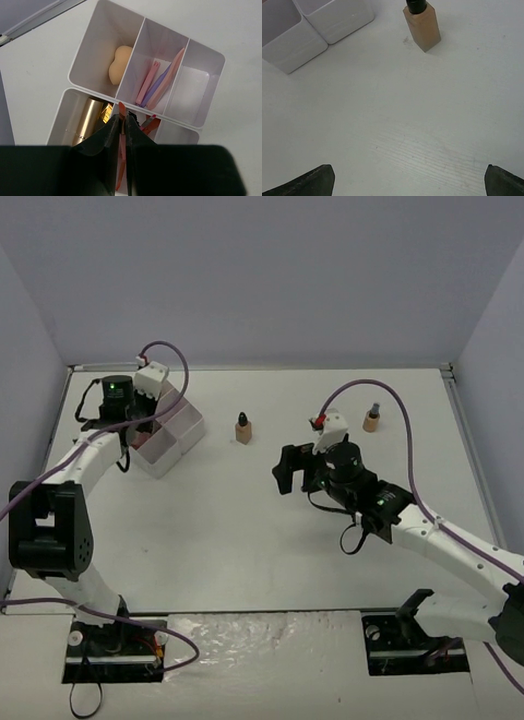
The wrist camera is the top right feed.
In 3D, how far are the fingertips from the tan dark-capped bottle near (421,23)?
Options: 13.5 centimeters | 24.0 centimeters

24.0 centimeters

